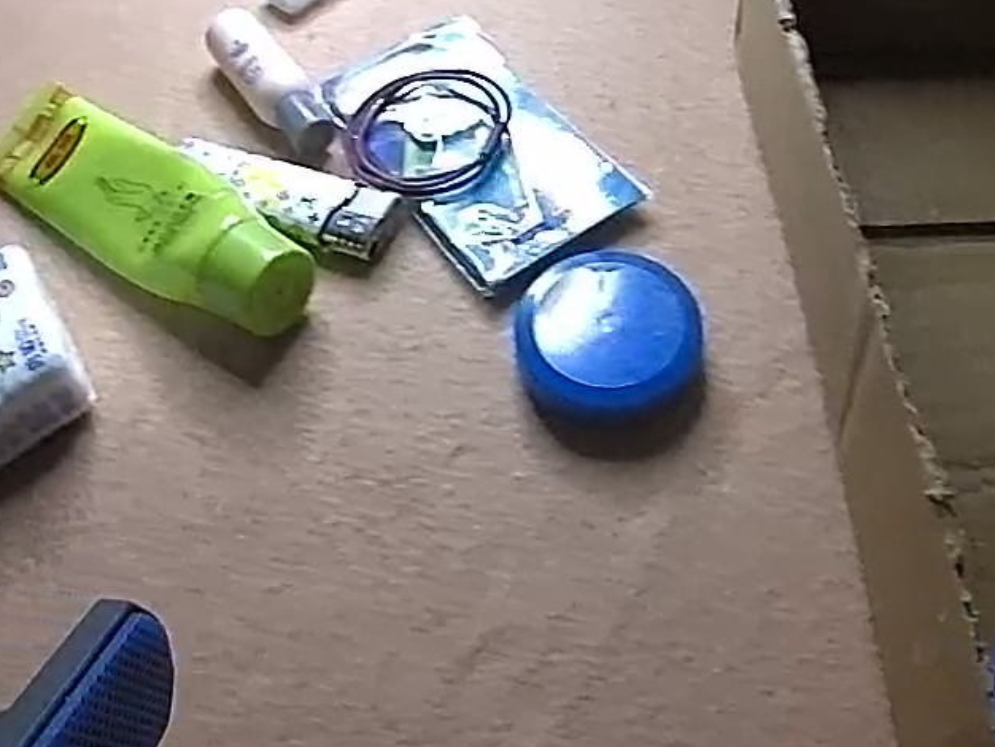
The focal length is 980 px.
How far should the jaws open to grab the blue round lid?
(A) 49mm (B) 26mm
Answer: A
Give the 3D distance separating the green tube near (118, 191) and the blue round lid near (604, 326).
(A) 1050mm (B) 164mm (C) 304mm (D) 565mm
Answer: B
